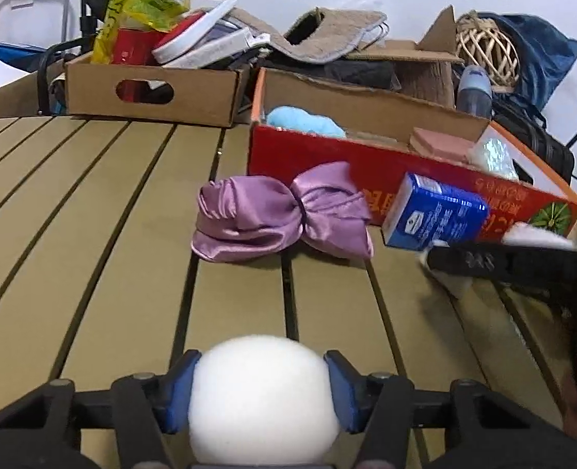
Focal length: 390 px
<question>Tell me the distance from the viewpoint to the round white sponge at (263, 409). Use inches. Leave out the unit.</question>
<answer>4.0</answer>
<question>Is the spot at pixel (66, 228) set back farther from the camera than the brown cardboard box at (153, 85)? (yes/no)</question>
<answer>no</answer>
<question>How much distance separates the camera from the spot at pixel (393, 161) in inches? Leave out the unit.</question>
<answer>10.9</answer>
